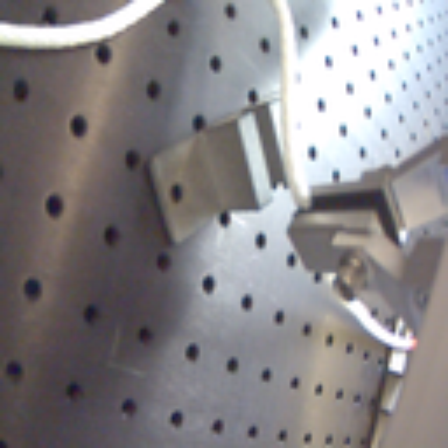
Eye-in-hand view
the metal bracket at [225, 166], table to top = 29 mm
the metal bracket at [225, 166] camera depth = 155 mm
